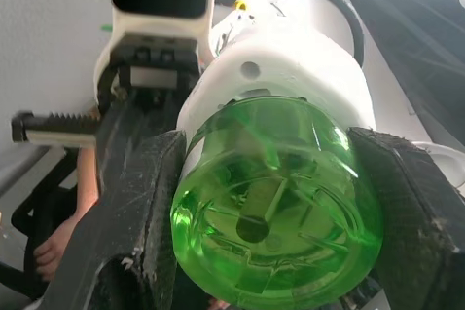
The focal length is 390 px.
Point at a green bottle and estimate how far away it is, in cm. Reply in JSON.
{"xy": [275, 215], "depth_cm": 8.0}
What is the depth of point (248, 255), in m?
0.085
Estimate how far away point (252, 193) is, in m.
0.078
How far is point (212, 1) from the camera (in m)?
0.160
